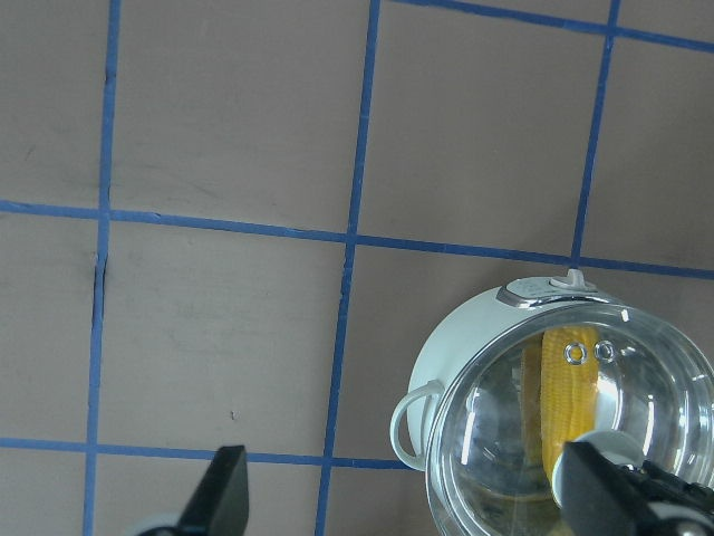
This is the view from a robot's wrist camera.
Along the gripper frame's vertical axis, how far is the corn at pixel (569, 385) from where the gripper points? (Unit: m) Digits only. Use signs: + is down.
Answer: 0.081
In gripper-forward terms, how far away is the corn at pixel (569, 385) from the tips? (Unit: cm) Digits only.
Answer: 30.3
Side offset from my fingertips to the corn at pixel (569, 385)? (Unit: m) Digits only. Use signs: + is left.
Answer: -0.178
